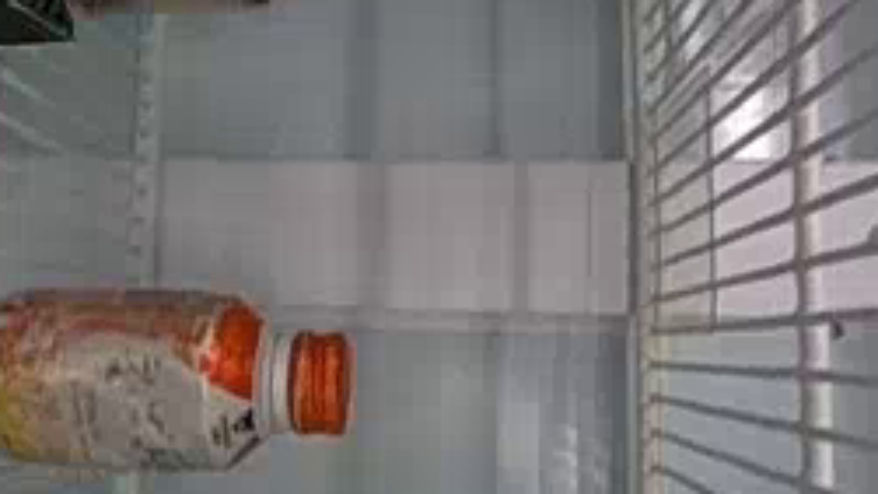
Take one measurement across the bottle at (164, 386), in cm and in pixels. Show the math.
Real size ≈ 6.1 cm
Opposite edges: (164, 292), (164, 467)
Size in pixels = 467 - 292 = 175 px
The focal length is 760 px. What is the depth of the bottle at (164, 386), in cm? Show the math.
Distance from the camera = focal length * real size / size in pixels = 760 * 6.1 / 175 = 26.5 cm
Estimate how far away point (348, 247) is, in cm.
42.4
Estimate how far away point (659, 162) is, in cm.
38.5
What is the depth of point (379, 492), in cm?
41.5
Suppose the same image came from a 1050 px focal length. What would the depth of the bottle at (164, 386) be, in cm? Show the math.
Distance from the camera = focal length * real size / size in pixels = 1050 * 6.1 / 175 = 36.6 cm
